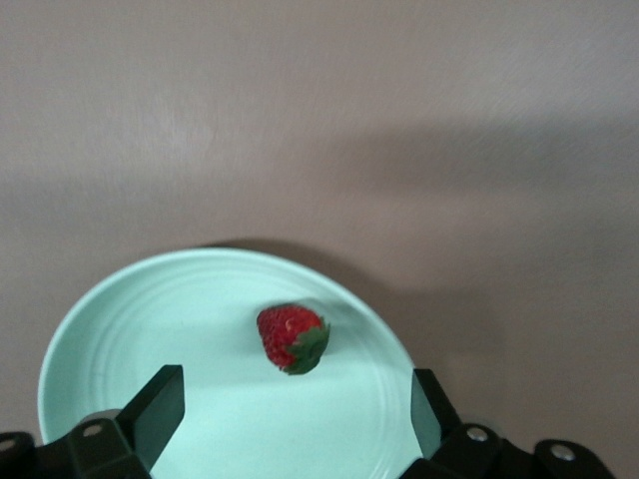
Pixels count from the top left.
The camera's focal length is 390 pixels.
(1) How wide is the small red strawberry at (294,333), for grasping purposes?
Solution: About 3.2 cm.
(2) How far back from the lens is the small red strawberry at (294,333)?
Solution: About 18.0 cm.
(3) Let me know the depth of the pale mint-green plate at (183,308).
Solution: About 20.2 cm.
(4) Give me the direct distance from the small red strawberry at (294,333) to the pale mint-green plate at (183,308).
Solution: About 6.4 cm.
